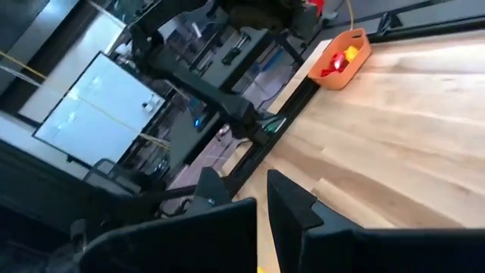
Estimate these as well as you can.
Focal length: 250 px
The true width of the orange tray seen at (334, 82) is 16.5 centimetres.
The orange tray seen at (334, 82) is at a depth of 60.4 centimetres.
